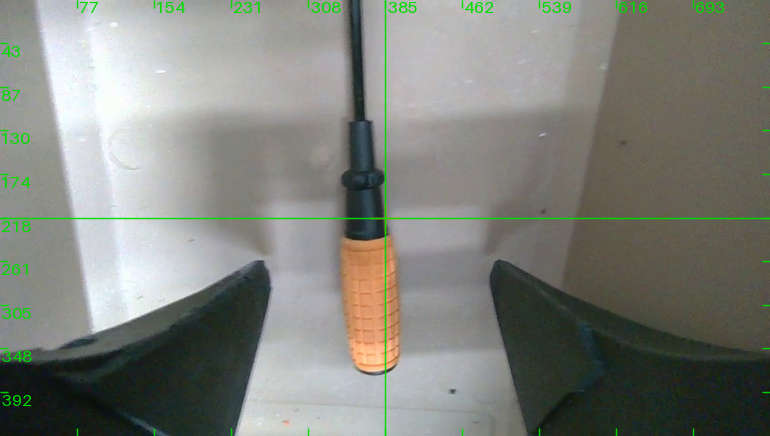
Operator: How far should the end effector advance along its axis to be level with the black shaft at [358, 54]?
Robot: 47 mm.
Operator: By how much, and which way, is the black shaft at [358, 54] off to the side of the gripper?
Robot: 10 mm to the left, approximately.
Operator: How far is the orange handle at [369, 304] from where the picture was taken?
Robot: The depth is 150 mm.
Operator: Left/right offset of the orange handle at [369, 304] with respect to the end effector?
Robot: Maybe 7 mm to the left.
